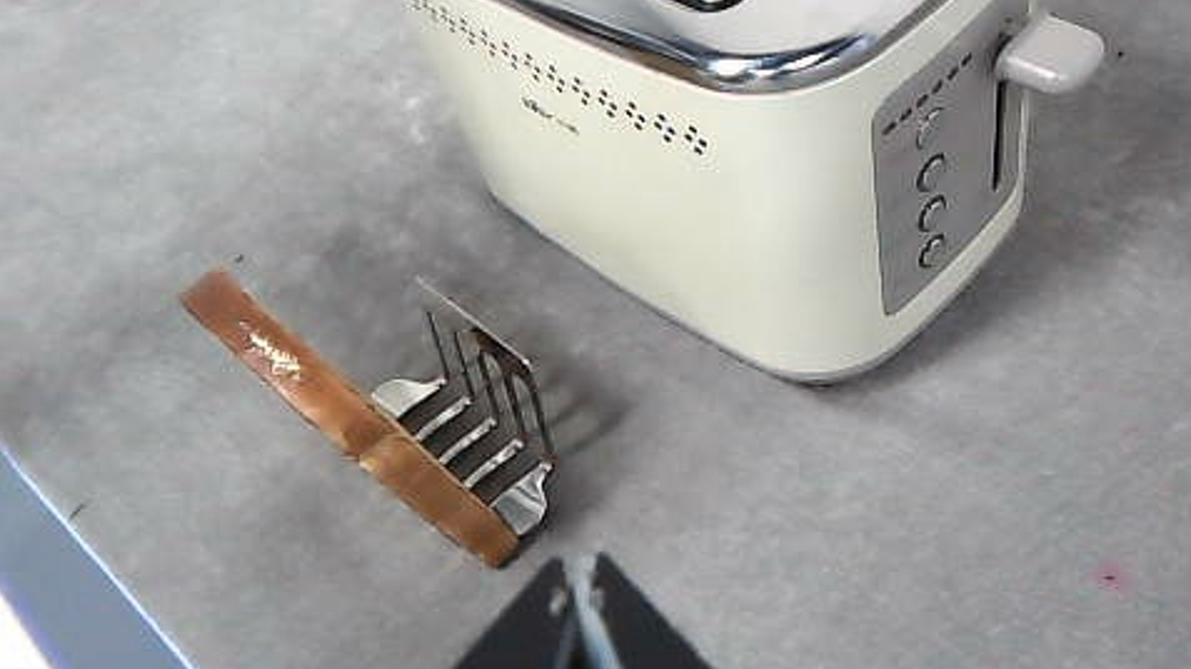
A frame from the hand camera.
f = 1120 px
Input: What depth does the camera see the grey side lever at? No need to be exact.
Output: About 368mm.
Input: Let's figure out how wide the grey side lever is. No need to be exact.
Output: About 28mm.
